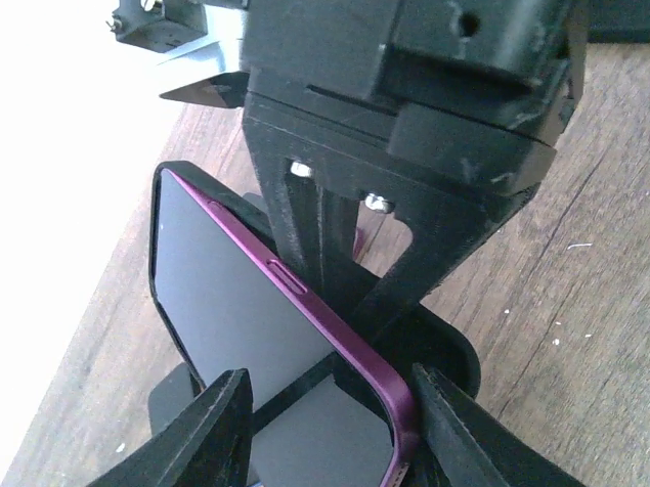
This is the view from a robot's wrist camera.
Checking the spot at <203, 254> against the spot at <412, 214>, the one with less depth is the spot at <412, 214>.
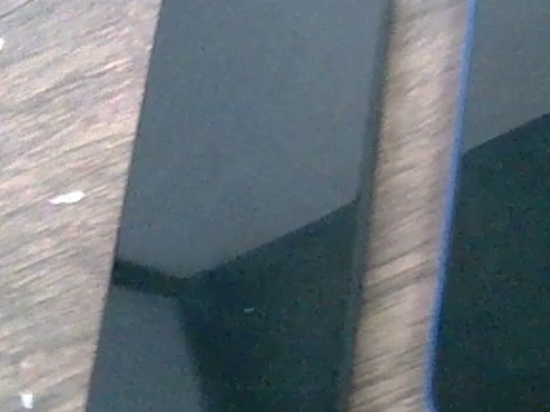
Checking the spot at <514, 304> against the spot at <96, 336>, the one with less depth is the spot at <514, 304>.
